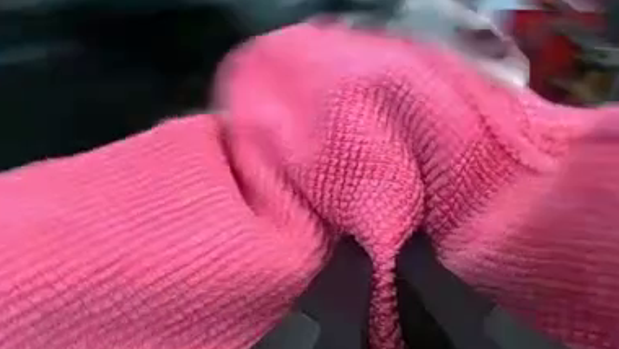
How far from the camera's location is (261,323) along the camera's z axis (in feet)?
0.287

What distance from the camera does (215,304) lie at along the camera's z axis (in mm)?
86

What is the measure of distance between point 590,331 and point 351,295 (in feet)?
0.133

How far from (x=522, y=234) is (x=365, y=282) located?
0.099ft

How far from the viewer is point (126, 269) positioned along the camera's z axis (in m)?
0.084

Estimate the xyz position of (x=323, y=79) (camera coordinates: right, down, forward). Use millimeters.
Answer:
(3, -18, 102)

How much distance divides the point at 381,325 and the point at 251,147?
0.138 feet

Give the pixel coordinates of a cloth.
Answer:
(351, 189)

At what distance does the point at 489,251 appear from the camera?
0.298ft

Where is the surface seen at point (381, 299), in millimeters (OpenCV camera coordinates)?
(12, 21, 87)

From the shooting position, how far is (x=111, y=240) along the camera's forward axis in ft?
0.285

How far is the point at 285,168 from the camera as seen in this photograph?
3.87 inches

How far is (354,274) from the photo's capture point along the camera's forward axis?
84 millimetres

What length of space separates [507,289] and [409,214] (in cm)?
2.1

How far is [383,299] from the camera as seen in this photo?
3.42 inches
